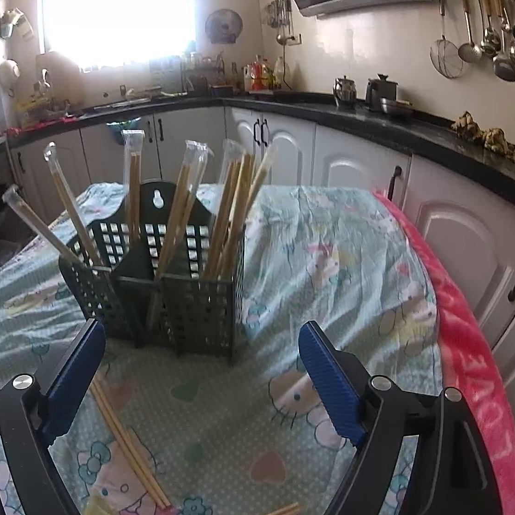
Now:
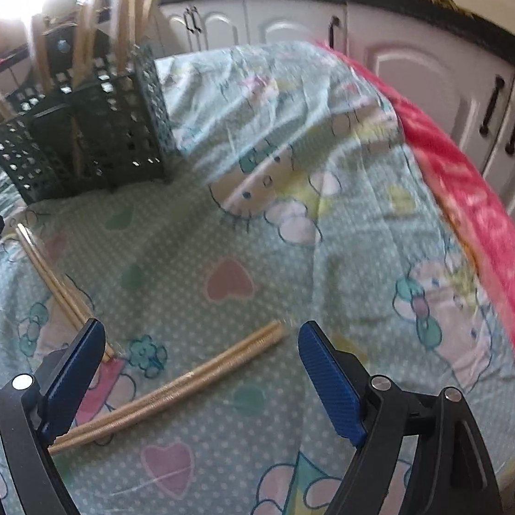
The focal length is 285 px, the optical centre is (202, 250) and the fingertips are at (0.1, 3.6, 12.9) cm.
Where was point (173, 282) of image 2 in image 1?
[225, 461]
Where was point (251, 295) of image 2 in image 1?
[283, 482]
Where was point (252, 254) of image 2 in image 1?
[290, 449]
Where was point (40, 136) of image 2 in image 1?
[121, 290]
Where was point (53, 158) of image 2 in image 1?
[130, 311]
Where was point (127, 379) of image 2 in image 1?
out of view
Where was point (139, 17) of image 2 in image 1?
[240, 206]
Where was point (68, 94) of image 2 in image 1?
[159, 271]
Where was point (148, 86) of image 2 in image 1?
[236, 286]
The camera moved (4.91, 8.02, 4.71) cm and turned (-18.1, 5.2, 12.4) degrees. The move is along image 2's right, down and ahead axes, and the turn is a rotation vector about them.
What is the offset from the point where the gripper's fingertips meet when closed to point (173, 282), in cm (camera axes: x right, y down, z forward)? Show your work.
Same point in image 1: (225, 461)
Lens distortion: too large to triangulate
Estimated depth ≈ 18.2 cm
Right of the camera = (x - centre x) * depth / focal length = (173 - 202) * 18.2 / 285 = -1.9 cm
Down from the camera = (y - centre y) * depth / focal length = (282 - 250) * 18.2 / 285 = 2.0 cm
Offset = (right, down, depth) - fingertips = (-1.9, 2.0, 18.2) - (0.1, 3.6, 12.9) = (-2.0, -1.6, 5.3) cm
Between the fingers? no
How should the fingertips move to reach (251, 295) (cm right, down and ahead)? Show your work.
Same point in image 1: (283, 482)
Lens distortion: too large to triangulate
Estimated depth ≈ 16.8 cm
Right of the camera = (x - centre x) * depth / focal length = (251 - 202) * 16.8 / 285 = 2.9 cm
Down from the camera = (y - centre y) * depth / focal length = (295 - 250) * 16.8 / 285 = 2.7 cm
Offset = (right, down, depth) - fingertips = (2.9, 2.7, 16.8) - (0.1, 3.6, 12.9) = (2.8, -0.9, 3.9) cm
Between the fingers? no
